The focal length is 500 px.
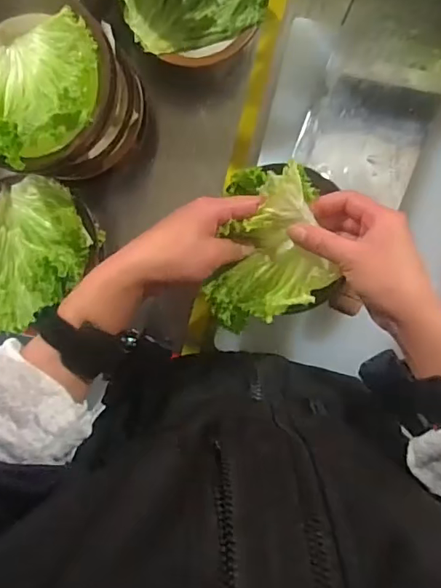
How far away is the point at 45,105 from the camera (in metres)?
0.365

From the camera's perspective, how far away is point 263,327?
1.766 ft

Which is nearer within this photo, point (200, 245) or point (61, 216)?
point (200, 245)

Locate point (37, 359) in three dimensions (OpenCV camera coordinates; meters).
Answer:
(-0.135, 0.046, 0.365)

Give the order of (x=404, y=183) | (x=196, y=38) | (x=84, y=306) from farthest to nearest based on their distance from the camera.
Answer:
(x=404, y=183), (x=196, y=38), (x=84, y=306)

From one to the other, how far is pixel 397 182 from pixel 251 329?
0.208 metres

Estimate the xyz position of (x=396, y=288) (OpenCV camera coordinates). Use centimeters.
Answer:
(12.8, -0.6, 38.4)

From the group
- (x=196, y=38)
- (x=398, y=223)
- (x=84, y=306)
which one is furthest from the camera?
(x=196, y=38)

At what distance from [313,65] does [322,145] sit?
8.3 cm

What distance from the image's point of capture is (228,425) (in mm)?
401

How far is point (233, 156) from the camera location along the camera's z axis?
1.747 ft

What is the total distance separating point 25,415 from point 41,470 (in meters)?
0.044

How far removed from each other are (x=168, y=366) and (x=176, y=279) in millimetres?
100

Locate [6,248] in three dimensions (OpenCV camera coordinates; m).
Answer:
(-0.206, -0.045, 0.467)

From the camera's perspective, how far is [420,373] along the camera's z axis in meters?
0.394

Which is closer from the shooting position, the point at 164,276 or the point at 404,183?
the point at 164,276

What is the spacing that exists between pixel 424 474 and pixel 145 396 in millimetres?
224

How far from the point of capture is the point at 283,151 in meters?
0.512

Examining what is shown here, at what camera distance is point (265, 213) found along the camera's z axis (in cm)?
41.4

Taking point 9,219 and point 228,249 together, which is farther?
point 9,219

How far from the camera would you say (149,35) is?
433 millimetres

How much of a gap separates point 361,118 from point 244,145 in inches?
4.73

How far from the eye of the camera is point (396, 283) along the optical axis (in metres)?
0.384
